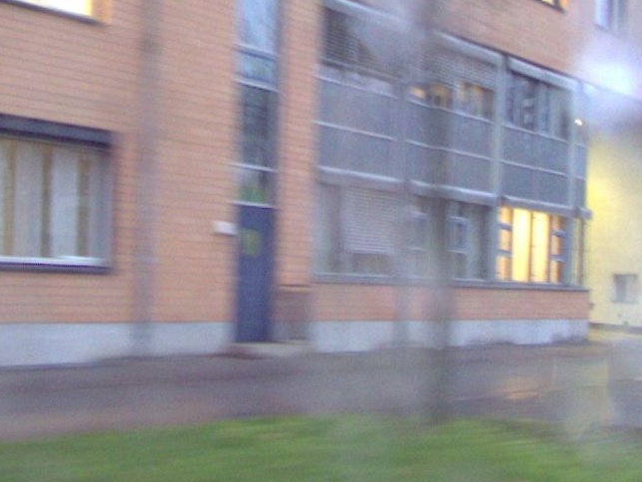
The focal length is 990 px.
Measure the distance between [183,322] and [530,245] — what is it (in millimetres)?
12014

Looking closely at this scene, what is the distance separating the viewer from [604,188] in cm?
3362

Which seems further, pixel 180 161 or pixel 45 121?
pixel 180 161

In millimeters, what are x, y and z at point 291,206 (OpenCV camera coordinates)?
(-575, -578, 17722)

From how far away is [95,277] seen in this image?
14282 millimetres

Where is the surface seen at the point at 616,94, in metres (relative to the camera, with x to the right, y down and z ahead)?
(8.08, -3.90, 29.16)

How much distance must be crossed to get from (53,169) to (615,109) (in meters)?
21.5

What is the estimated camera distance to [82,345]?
14.1 m

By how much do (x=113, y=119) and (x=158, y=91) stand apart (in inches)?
39.7

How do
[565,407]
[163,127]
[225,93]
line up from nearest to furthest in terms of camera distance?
[565,407] → [163,127] → [225,93]

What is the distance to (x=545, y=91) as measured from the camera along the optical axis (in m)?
25.0

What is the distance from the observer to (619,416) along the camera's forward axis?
37.6 feet

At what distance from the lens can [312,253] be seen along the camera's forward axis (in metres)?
18.1

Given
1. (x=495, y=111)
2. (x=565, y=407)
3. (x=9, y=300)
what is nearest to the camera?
(x=565, y=407)

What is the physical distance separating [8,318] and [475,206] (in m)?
12.8

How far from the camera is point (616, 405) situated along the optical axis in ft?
40.3

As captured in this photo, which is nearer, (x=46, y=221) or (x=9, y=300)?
(x=9, y=300)

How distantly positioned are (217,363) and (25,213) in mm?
3514

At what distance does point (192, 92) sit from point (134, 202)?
2090 mm

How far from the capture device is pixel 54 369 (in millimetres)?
12555

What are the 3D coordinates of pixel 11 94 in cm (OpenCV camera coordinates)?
(-425, -195, 1323)

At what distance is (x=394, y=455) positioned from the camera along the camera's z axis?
7746 mm

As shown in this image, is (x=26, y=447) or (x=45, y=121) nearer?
(x=26, y=447)
